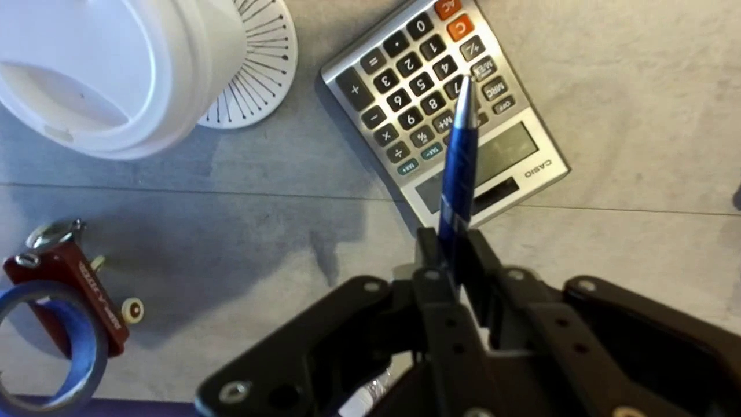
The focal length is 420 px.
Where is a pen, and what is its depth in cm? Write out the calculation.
Location: (459, 172)
Endpoints: (444, 167), (475, 170)
Size in pixels = sqrt((475 - 444)**2 + (170 - 167)**2) = 31 px
Actual size ~ 1.1 cm
Distance = focal length * actual size / size in pixels = 420 * 1.1 / 31 = 14.9 cm
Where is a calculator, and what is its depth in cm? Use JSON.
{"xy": [392, 79], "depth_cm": 26.2}
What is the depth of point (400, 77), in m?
0.263
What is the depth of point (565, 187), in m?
0.301
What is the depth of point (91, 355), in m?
0.309
